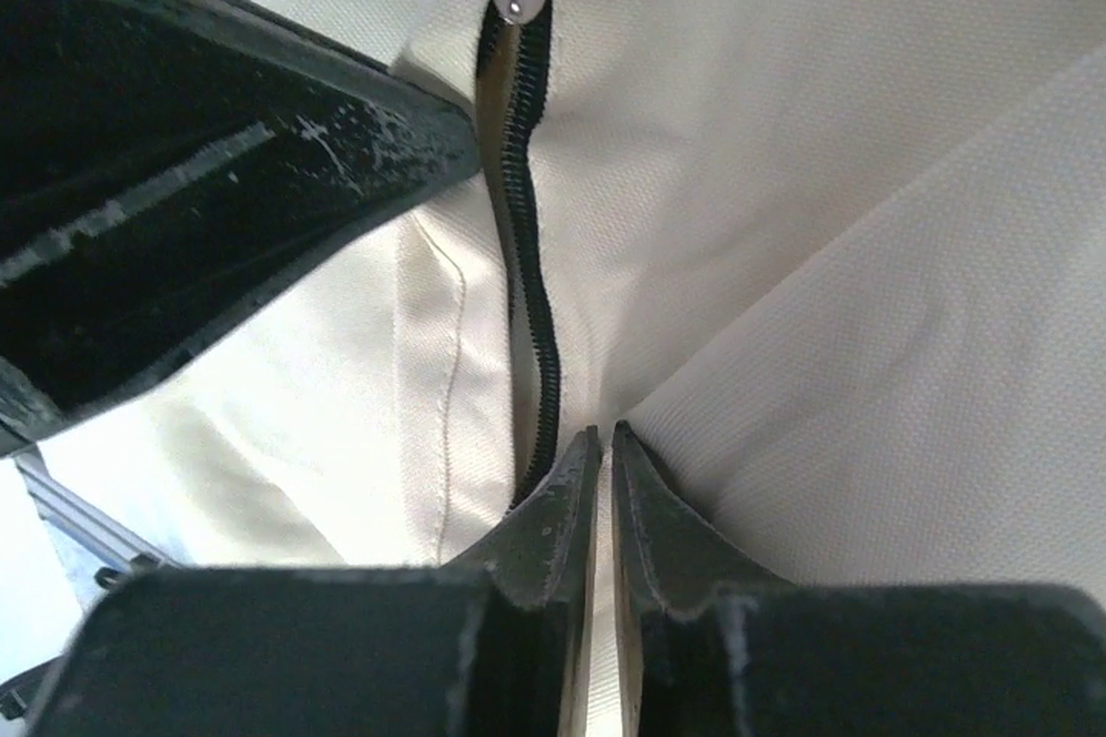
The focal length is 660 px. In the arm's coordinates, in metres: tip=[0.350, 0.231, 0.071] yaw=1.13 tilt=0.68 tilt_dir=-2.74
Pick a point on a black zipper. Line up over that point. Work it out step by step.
Black zipper: at (513, 54)
Where the gripper would land: (607, 441)
Gap right in the image ~ -0.020 m
Gap up in the image ~ 0.079 m
Image right, in the arm's axes = (cos(yaw), sin(yaw)) = (cos(1.13), sin(1.13)) = (0.427, 0.904)
Image up, in the arm's axes = (-sin(yaw), cos(yaw)) = (-0.904, 0.427)
Move = gap right * image right + gap up * image up = -0.020 * (0.427, 0.904) + 0.079 * (-0.904, 0.427) = (-0.080, 0.016) m
Goal = tip + move = (0.350, 0.231) + (-0.080, 0.016) = (0.270, 0.247) m
Distance to move = sqrt((-0.080)**2 + 0.016**2) = 0.082 m
Lined up to begin with (within 0.02 m)? 0.082 >= 0.02, so no
